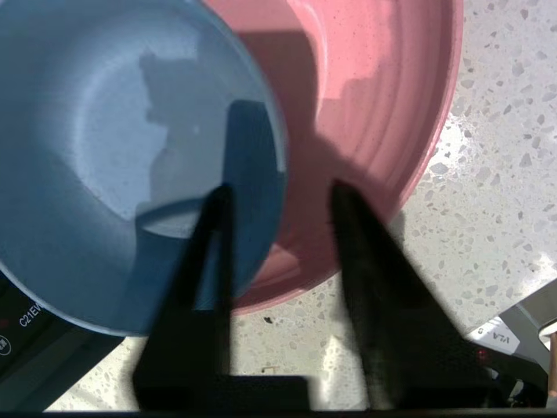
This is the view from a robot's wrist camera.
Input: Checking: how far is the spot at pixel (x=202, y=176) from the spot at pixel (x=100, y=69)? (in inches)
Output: 2.5 in
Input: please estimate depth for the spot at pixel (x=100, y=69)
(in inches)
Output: 6.1 in
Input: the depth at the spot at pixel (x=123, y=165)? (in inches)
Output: 6.7 in
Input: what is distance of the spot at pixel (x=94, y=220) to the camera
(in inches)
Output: 6.7 in
